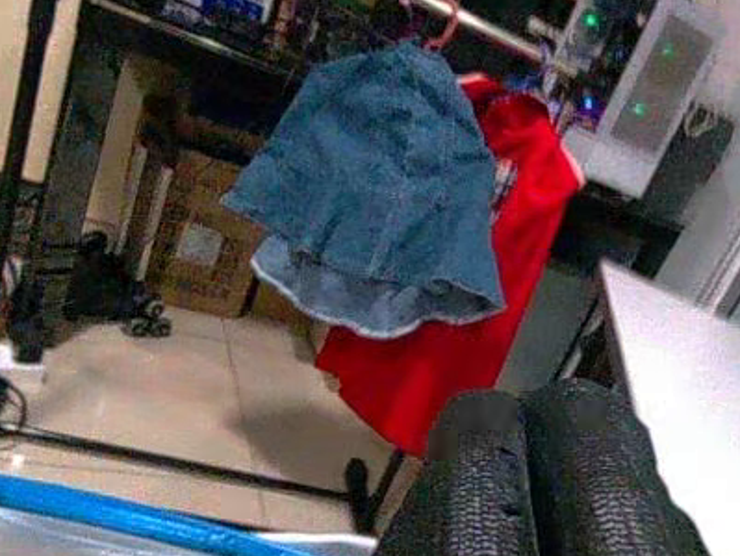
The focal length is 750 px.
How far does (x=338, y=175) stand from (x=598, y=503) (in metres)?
1.027

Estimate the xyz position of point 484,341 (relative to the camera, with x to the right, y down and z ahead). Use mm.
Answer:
(160, 89, 1015)

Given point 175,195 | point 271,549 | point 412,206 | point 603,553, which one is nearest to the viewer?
point 603,553

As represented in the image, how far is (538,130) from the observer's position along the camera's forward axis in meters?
1.018

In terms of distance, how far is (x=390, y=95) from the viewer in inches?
41.30

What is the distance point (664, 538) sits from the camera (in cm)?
6.0

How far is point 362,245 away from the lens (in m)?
1.039

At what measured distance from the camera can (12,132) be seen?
1086 mm

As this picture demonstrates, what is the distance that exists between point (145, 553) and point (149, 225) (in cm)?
162.0

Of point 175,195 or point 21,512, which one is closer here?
point 21,512

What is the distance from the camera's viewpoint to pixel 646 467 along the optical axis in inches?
2.73

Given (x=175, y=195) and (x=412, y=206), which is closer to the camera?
(x=412, y=206)

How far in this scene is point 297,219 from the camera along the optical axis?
1.097 meters

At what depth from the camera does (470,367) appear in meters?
1.033

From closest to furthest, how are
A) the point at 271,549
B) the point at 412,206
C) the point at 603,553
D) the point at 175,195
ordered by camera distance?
the point at 603,553 → the point at 271,549 → the point at 412,206 → the point at 175,195

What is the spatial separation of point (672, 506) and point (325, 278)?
101.8 centimetres

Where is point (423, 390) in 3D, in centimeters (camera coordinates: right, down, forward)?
(8.1, 16.6, 108.5)

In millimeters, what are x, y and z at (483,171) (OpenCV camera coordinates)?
(150, -138, 981)

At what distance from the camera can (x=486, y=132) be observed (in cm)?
106.4

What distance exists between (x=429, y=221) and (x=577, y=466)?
3.075 feet

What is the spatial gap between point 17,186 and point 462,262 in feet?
2.100

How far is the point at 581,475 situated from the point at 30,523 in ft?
0.397

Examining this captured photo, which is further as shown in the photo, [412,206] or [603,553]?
[412,206]
